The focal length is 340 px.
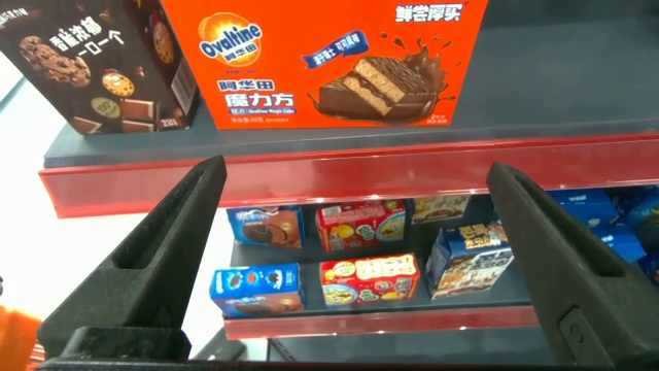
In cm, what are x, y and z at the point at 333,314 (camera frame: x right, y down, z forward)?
(0.6, 19.6, 52.2)

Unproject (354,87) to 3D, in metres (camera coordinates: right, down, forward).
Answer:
(0.015, -0.063, 0.206)

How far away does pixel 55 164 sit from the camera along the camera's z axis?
0.765 ft

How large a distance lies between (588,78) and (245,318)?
1.693ft

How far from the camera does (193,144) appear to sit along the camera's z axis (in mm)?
231

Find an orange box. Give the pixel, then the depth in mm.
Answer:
(330, 62), 194 mm

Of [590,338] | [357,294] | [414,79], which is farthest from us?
[357,294]

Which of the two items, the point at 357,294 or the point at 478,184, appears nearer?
the point at 478,184

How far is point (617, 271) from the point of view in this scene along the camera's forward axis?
0.08m

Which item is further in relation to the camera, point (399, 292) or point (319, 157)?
point (399, 292)

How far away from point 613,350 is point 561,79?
0.786 ft

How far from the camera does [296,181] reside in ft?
0.77

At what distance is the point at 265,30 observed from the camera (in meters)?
0.18

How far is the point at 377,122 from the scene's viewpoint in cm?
22.6

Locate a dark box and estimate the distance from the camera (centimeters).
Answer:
[93, 62], 19.9 centimeters

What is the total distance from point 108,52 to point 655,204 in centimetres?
70.5

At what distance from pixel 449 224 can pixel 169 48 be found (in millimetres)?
524

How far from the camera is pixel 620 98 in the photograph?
23.2cm

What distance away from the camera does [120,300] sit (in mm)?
70
